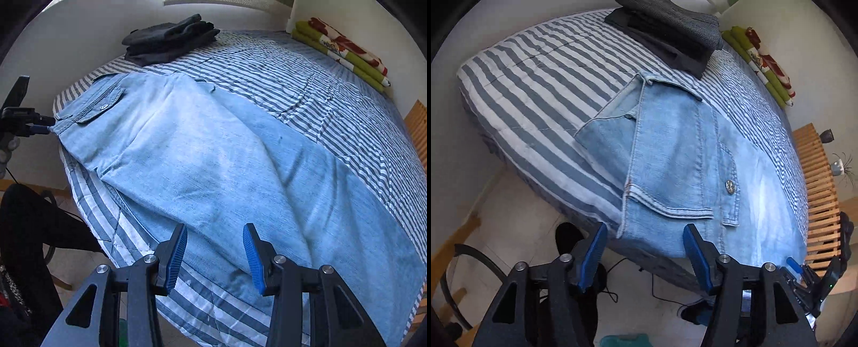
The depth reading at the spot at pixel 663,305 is 59.3 centimeters.
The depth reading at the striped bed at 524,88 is 12.2 centimeters.
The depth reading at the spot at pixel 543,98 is 13.2 centimeters.
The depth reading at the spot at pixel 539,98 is 12.9 centimeters.
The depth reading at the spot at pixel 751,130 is 36.0 centimeters.
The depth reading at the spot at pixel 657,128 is 14.8 centimeters.
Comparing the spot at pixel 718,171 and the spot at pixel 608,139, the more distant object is the spot at pixel 718,171.
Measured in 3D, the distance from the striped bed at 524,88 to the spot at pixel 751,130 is 48.3 centimeters.
